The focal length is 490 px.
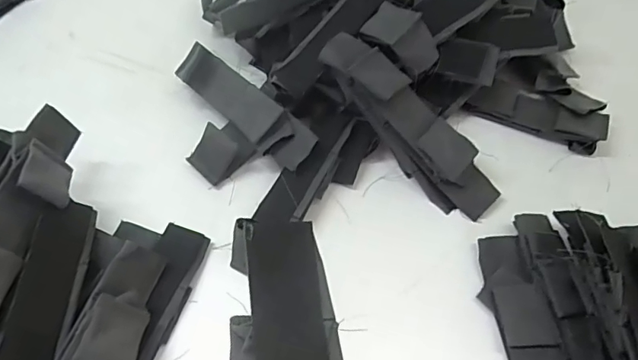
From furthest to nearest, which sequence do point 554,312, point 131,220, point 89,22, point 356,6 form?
point 89,22
point 356,6
point 131,220
point 554,312

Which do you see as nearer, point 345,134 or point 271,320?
point 271,320

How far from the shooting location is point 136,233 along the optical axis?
0.476m

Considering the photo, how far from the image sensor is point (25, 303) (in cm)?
38.0

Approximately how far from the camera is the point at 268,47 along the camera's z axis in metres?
0.572

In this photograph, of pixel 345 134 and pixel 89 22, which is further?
pixel 89 22

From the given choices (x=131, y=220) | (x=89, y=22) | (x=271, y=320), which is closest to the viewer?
(x=271, y=320)

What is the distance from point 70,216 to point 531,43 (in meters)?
0.506

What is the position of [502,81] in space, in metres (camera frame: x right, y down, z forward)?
(0.216, -0.116, 0.576)

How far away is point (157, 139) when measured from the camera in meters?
0.543

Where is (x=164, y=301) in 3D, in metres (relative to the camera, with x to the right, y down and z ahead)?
(-0.135, 0.106, 0.429)

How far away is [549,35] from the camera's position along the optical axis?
0.550 metres

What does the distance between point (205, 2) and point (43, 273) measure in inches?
14.72

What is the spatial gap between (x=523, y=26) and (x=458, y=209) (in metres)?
0.236

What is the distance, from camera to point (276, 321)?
0.240 meters

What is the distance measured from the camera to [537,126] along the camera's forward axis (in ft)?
1.779

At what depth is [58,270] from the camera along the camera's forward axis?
404 millimetres

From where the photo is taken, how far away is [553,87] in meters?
0.571

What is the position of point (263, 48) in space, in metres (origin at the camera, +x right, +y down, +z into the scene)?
(-0.064, -0.153, 0.571)

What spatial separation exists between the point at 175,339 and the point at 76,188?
0.612ft

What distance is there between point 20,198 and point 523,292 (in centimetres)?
44.0

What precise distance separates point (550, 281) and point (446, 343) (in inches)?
4.27

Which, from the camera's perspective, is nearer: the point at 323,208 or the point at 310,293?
the point at 310,293
